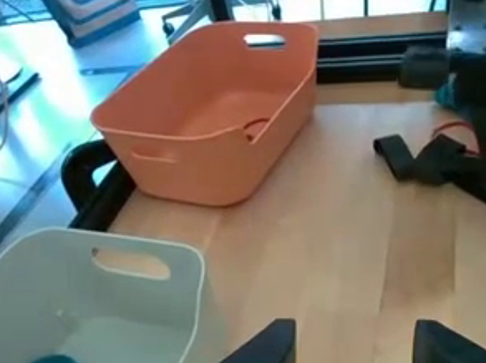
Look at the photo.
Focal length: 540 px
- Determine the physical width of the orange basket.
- 21.7 cm
